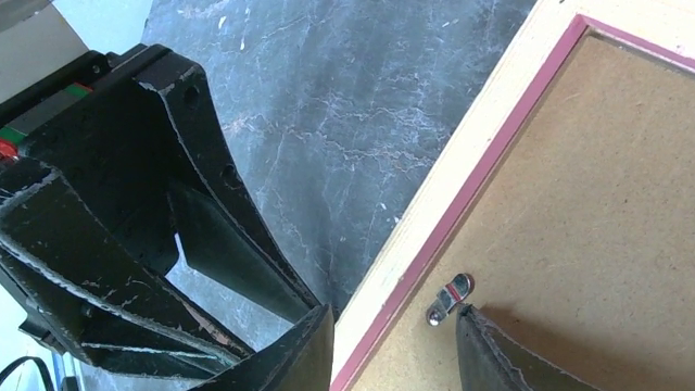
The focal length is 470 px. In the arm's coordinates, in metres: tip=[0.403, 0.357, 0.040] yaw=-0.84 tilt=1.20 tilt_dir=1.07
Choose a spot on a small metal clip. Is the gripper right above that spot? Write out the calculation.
Small metal clip: pixel (454, 292)
Where the gripper would land: (431, 318)
Offset right in the image ≈ 0.011 m
Offset up in the image ≈ 0.008 m
Image right, in the arm's axes = (cos(yaw), sin(yaw)) = (cos(-0.84), sin(-0.84)) = (0.667, -0.745)
Image up, in the arm's axes = (-sin(yaw), cos(yaw)) = (0.745, 0.667)
Move = offset right × image right + offset up × image up = 0.011 × (0.667, -0.745) + 0.008 × (0.745, 0.667) = (0.013, -0.003) m
Target = tip + move = (0.403, 0.357) + (0.013, -0.003) = (0.416, 0.354) m
Distance to move = √(0.013² + (-0.003)²) = 0.013 m
Lined up (within 0.02 m)? 0.013 < 0.02, so yes
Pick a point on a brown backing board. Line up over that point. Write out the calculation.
Brown backing board: pixel (656, 244)
Where the gripper would land: (431, 318)
Offset right in the image ≈ 0.072 m
Offset up in the image ≈ 0.015 m
Image right, in the arm's axes = (cos(yaw), sin(yaw)) = (cos(-0.84), sin(-0.84)) = (0.667, -0.745)
Image up, in the arm's axes = (-sin(yaw), cos(yaw)) = (0.745, 0.667)
Move = offset right × image right + offset up × image up = 0.072 × (0.667, -0.745) + 0.015 × (0.745, 0.667) = (0.059, -0.044) m
Target = tip + move = (0.403, 0.357) + (0.059, -0.044) = (0.462, 0.313) m
Distance to move = √(0.059² + (-0.044)²) = 0.074 m
Already lined up (within 0.02 m)? 0.074 ≥ 0.02, so no
